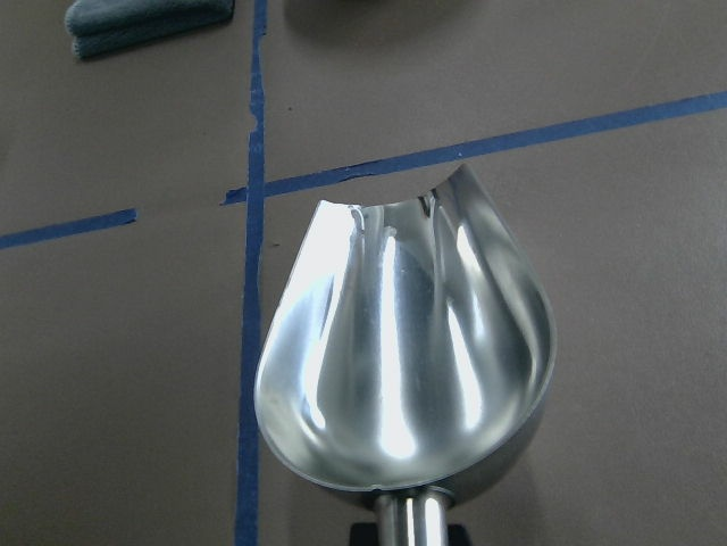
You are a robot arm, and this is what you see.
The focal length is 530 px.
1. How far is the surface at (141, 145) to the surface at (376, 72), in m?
~0.154 m.
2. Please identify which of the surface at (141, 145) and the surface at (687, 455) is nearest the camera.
The surface at (687, 455).
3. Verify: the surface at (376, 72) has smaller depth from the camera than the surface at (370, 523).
No.
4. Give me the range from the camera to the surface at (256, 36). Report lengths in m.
~0.359 m.
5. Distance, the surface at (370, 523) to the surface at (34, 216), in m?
~0.289 m.
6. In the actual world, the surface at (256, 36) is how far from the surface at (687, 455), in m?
~0.342 m.
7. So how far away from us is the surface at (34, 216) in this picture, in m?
~0.320 m.
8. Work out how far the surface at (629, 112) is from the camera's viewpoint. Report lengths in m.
~0.272 m.
